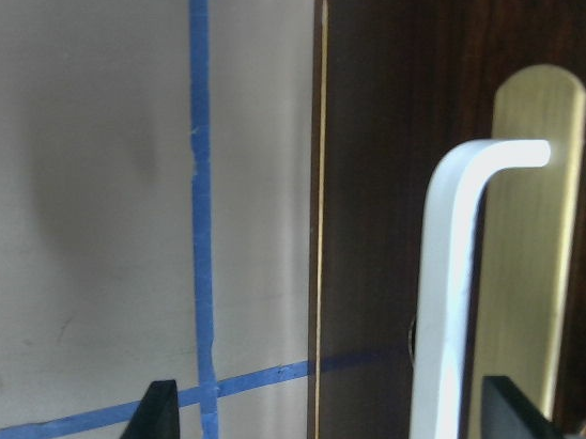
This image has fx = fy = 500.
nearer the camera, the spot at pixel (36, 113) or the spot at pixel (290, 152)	The spot at pixel (36, 113).
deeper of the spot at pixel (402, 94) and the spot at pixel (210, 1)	The spot at pixel (210, 1).
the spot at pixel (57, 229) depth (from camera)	23.6 centimetres.
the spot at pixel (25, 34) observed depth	21.8 centimetres.
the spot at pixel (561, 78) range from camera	13.5 centimetres.
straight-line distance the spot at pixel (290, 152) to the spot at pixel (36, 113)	12.9 centimetres.
